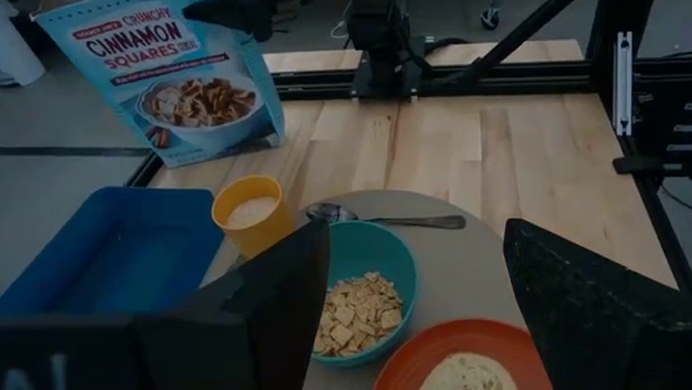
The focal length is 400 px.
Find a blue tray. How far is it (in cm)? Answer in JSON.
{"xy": [125, 261], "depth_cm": 54.2}
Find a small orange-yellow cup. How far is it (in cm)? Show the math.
Position in the image: (257, 236)
Endpoints: (225, 232), (281, 194)
Span in pixels = sqrt((281 - 225)**2 + (232 - 194)**2) = 68 px
Real span ~ 7.9 cm
Depth = focal length * real span / span in pixels = 400 * 7.9 / 68 = 46.5 cm
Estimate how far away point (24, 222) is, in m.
1.907
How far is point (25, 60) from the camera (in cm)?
290.1
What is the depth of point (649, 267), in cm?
44.5
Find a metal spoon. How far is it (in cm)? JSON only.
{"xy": [439, 222], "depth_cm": 52.1}
